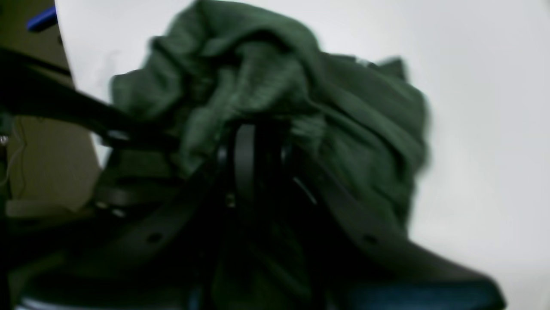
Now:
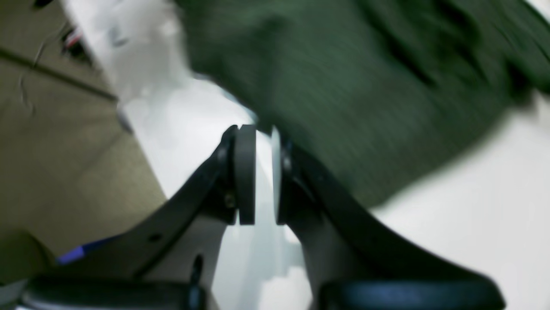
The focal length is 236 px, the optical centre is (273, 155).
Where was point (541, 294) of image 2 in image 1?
out of view
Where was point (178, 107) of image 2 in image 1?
hidden
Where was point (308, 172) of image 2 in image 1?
on the gripper
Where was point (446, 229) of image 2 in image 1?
out of view
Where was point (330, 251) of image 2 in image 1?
on the gripper
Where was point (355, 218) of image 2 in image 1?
on the gripper
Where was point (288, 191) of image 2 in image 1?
on the gripper
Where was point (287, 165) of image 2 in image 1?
on the gripper
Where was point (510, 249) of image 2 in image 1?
out of view
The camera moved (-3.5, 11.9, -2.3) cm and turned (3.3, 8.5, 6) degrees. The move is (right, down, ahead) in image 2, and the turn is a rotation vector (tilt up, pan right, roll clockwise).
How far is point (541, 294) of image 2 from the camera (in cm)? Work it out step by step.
In image 1: out of view, so can't triangulate
Depth ≈ 14.2 cm
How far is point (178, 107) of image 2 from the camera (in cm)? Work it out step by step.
In image 1: hidden, so can't triangulate
Depth ≈ 18.4 cm
